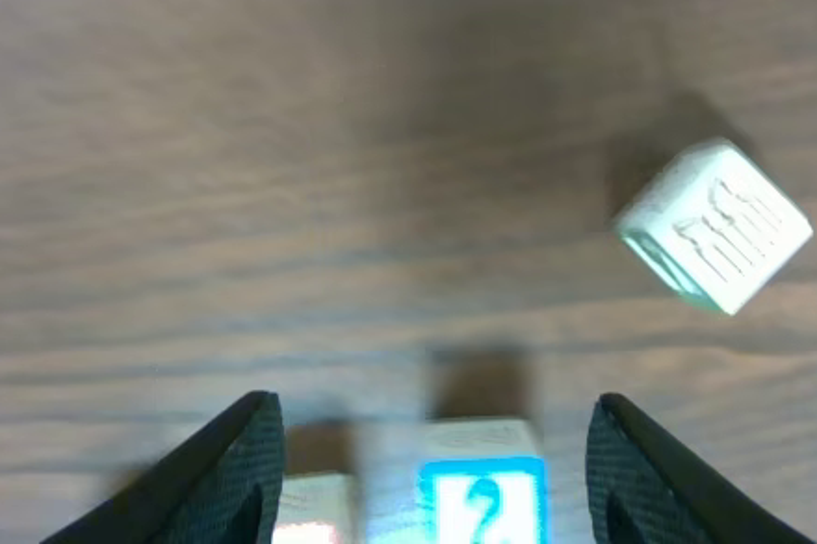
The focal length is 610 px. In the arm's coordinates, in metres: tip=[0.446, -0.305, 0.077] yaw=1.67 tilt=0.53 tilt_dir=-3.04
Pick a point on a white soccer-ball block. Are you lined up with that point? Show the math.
White soccer-ball block: pixel (712, 225)
Where the gripper would land: (426, 344)
Offset right in the picture ~ 0.070 m
Offset up in the picture ~ 0.035 m
Picture right, in the arm's axes = (cos(yaw), sin(yaw)) = (cos(1.67), sin(1.67)) = (-0.099, 0.995)
Picture up, in the arm's axes = (-sin(yaw), cos(yaw)) = (-0.995, -0.099)
Move = offset right * picture right + offset up * picture up = 0.070 * (-0.099, 0.995) + 0.035 * (-0.995, -0.099) = (-0.042, 0.066) m
Target = tip + move = (0.446, -0.305) + (-0.042, 0.066) = (0.404, -0.239) m
Distance to move = sqrt((-0.042)**2 + 0.066**2) = 0.078 m
Lined up (within 0.02 m)? 0.078 >= 0.02, so no
